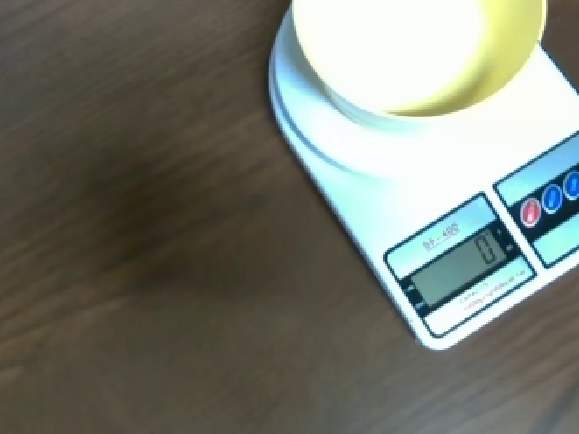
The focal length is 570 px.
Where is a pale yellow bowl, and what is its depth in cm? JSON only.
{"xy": [415, 46], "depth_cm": 30.6}
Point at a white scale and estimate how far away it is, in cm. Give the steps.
Location: (476, 205)
Opposite edges: (330, 207), (551, 61)
Size in pixels = √((551 - 330)² + (207 - 61)²) = 265 px
Physical size ≈ 15.2 cm
Depth = focal length × physical size / size in pixels = 570 × 15.2 / 265 = 32.7 cm
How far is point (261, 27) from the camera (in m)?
0.361
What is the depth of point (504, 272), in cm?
31.0
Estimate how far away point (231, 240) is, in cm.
33.7
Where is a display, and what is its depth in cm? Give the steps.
Location: (476, 256)
Opposite edges: (420, 292), (497, 243)
Size in pixels = √((497 - 420)² + (292 - 243)²) = 91 px
Physical size ≈ 5.0 cm
Depth = focal length × physical size / size in pixels = 570 × 5.0 / 91 = 31.3 cm
